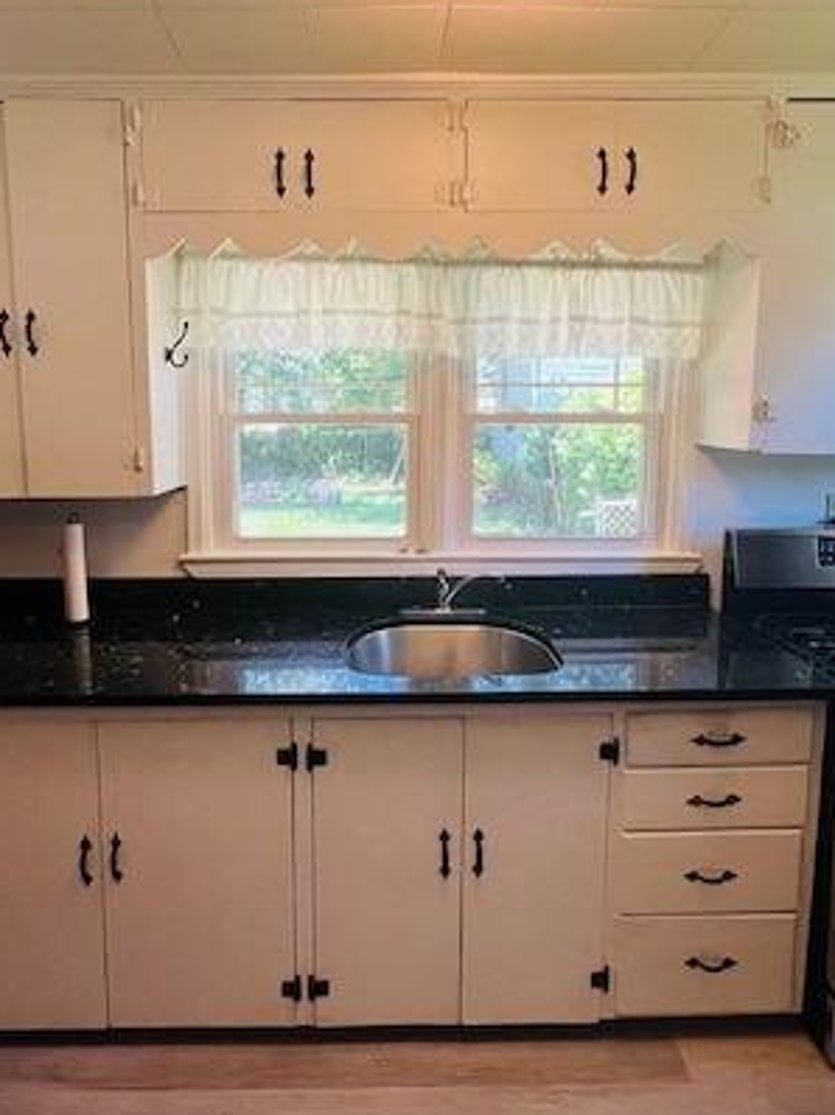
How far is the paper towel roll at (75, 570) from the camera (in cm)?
227.9
